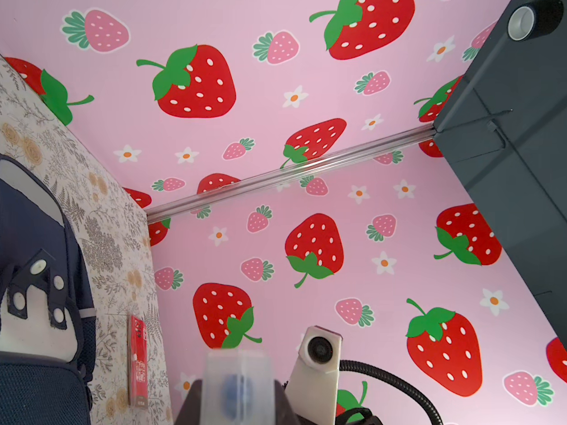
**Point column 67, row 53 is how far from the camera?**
About 458 mm.

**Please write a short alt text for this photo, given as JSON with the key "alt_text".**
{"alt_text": "Tilted view of pink strawberry-patterned surfaces beside a floral-patterned area with a dark blue bag and a red item, with part of a gripper at the bottom."}

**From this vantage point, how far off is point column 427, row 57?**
About 798 mm.

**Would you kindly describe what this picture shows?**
It is a tilted view of pink surfaces printed with strawberries and flowers, with a dark blue bag and a flat red item on a floral-patterned surface at the left, a dark grey cabinet-like object at the upper right, and part of a gripper at the bottom.

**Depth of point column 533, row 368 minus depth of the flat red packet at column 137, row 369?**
About 247 mm.

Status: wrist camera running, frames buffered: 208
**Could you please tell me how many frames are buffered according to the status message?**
The status message says 208 frames are buffered.

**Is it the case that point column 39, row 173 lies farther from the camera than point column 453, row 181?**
No.

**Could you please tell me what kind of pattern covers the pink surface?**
Strawberries and small white flowers

